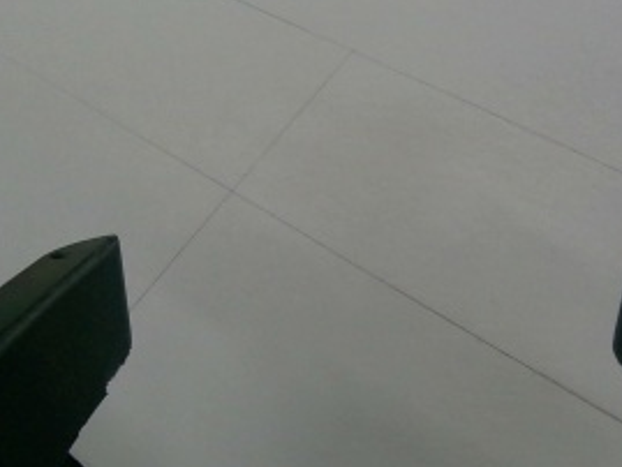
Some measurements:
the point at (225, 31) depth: 253 mm
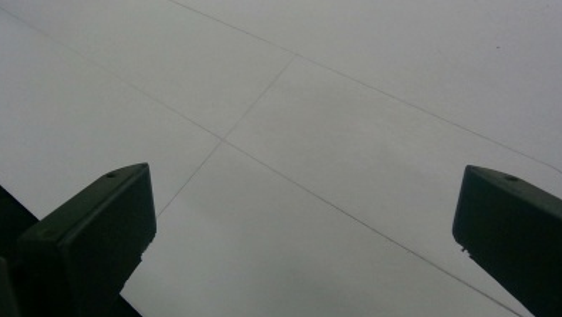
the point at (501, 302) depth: 159 mm
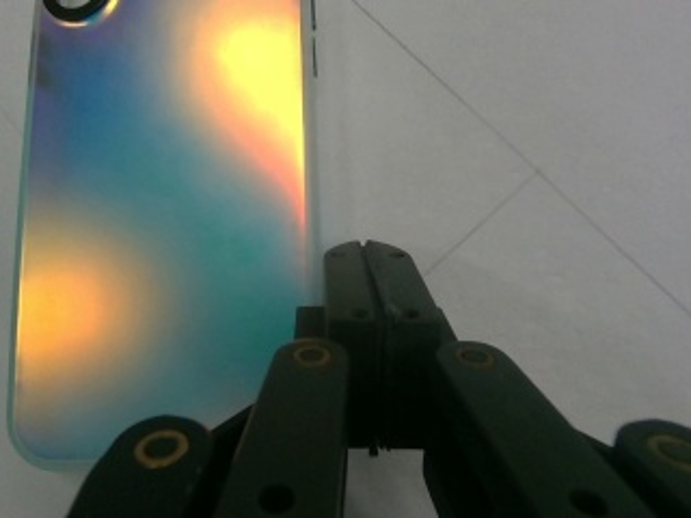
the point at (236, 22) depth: 121 mm
